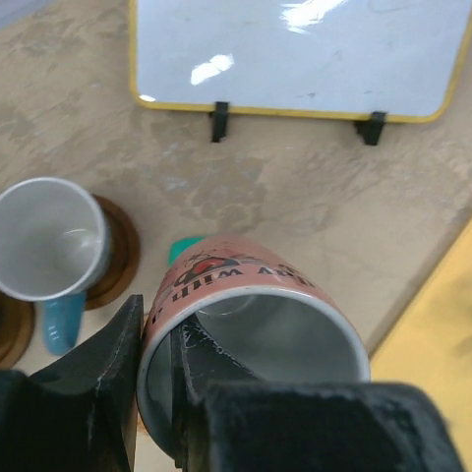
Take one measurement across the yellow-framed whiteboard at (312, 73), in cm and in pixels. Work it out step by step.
True size ≈ 29.6 cm
Endpoints: (131, 73), (455, 73)
Apparent size = 455 − 131 = 324 px
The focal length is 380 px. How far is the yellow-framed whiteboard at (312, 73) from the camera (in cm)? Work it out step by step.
Depth = focal length × true size ÷ apparent size = 380 × 29.6 ÷ 324 = 34.7 cm
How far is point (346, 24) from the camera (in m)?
0.329
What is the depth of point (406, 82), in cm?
34.8
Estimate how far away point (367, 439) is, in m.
0.030
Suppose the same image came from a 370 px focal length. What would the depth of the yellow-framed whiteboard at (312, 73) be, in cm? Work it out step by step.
Depth = focal length × true size ÷ apparent size = 370 × 29.6 ÷ 324 = 33.8 cm
